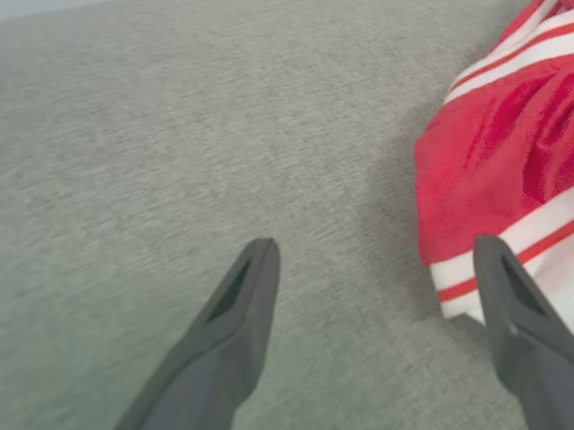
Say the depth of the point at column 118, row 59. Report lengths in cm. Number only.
23.4
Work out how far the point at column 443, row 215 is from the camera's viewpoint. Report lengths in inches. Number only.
5.7
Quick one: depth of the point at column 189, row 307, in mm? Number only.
159
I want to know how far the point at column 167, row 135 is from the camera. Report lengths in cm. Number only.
20.4
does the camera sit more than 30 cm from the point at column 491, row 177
Nope
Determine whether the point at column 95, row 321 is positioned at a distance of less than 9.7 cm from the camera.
Nope
